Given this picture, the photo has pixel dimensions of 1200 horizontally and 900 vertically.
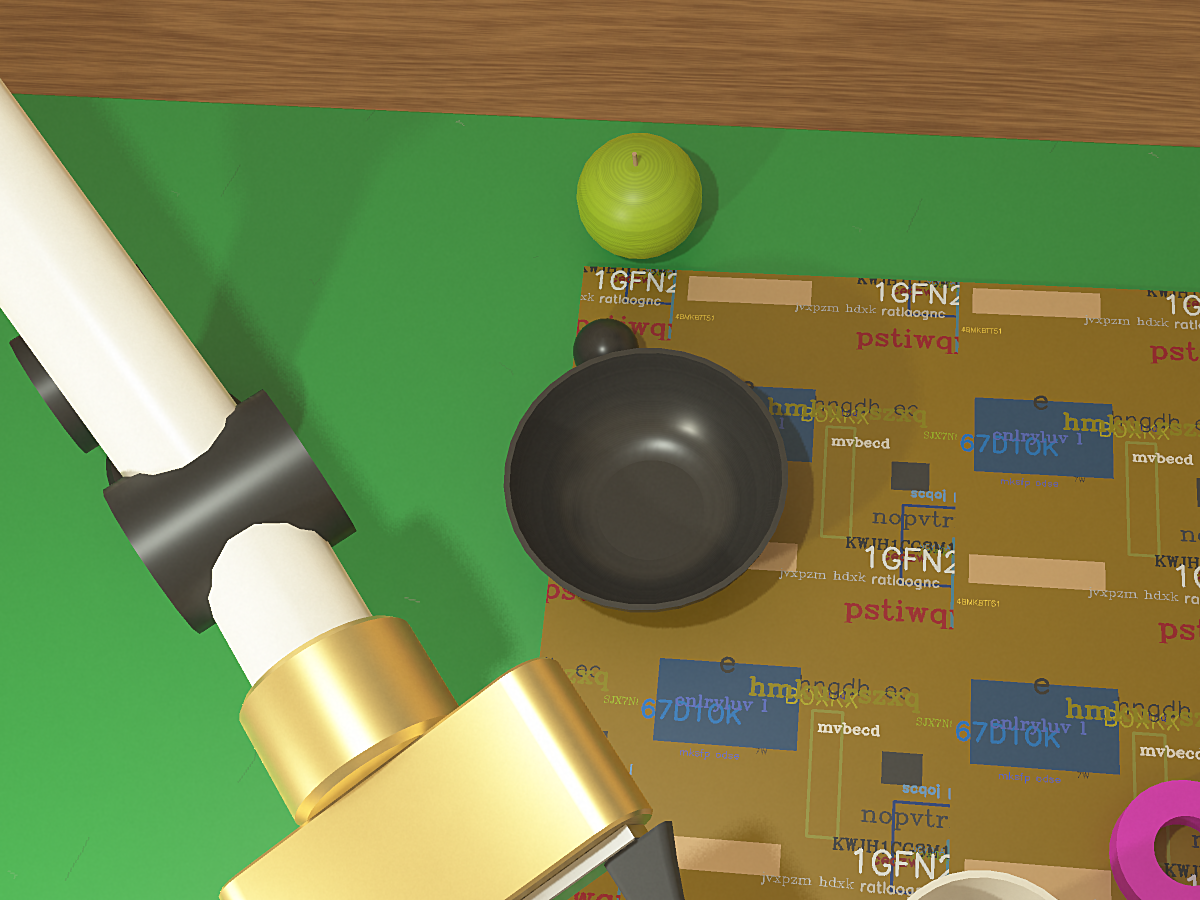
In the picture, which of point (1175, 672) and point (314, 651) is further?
point (1175, 672)

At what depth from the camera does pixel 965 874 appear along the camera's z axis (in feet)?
2.38

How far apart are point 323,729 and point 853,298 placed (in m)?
0.48

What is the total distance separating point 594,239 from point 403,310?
0.12m

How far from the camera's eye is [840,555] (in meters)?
0.90

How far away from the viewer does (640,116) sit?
70.85 inches

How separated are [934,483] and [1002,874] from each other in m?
0.25

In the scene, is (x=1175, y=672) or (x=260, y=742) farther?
(x=1175, y=672)

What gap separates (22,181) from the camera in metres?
0.62

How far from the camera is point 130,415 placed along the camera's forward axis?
0.62 m

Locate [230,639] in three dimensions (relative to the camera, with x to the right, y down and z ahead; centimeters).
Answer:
(-12.9, 6.6, 61.6)

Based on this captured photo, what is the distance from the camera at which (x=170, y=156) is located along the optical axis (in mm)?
1040

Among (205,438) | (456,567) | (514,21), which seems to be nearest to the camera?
(205,438)

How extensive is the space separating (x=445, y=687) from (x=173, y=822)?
1.083 feet

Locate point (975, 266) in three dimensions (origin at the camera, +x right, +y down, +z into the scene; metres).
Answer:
(0.205, -0.100, 0.966)

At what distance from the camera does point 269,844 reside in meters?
0.87

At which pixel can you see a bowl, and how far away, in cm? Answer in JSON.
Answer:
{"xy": [646, 479], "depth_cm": 92.4}

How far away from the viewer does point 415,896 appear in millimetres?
573
